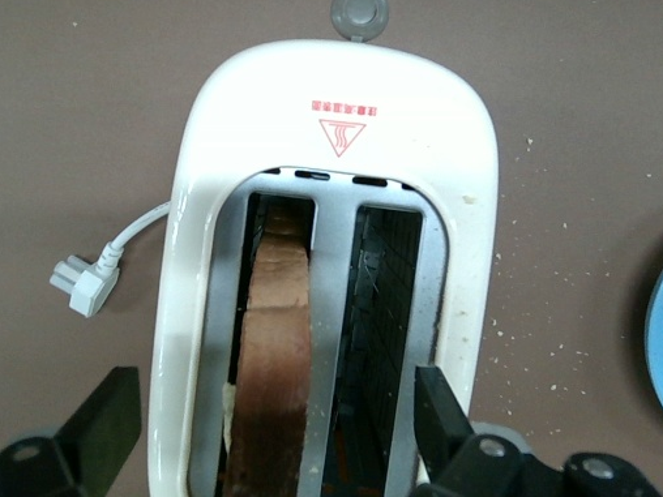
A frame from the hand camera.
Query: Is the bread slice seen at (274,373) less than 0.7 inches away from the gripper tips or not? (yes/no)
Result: no
